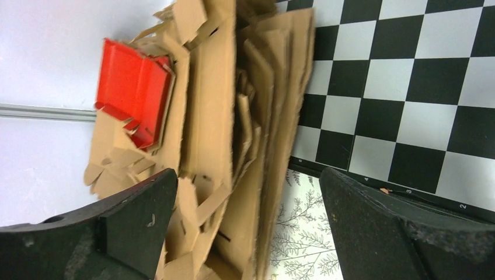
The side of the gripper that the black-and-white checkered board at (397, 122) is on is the right.
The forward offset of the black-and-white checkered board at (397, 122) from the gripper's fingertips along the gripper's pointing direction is 7.1 cm.
